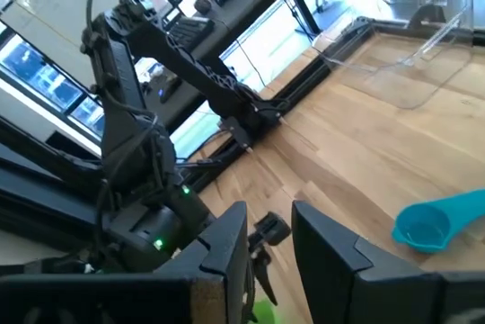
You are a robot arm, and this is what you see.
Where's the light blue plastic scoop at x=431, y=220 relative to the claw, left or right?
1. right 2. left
1
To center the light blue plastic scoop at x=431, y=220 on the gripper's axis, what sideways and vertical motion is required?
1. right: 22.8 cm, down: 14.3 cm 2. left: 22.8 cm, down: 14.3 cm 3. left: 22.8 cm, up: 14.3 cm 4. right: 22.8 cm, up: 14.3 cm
1
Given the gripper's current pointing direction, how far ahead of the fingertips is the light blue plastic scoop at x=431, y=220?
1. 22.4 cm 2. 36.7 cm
1
